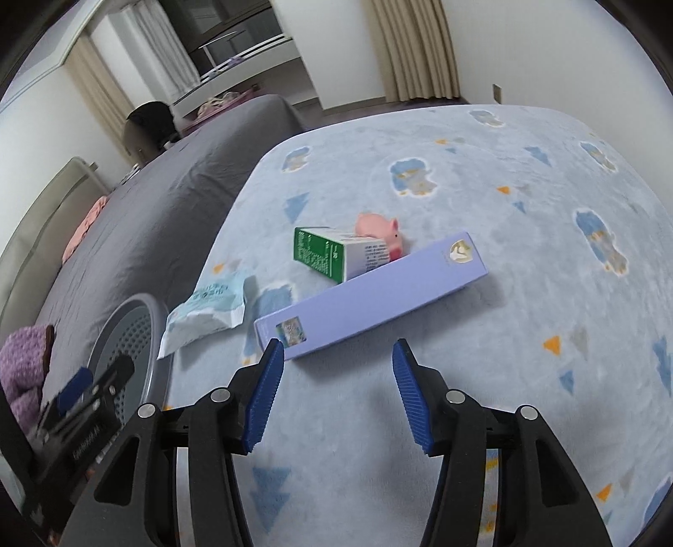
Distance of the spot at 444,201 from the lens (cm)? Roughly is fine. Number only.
24

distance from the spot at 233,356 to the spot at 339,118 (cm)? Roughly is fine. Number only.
195

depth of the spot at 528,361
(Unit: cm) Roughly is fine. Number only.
14

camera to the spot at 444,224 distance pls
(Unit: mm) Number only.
223

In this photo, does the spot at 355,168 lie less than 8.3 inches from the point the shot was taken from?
no

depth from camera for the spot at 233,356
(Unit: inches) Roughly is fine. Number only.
8

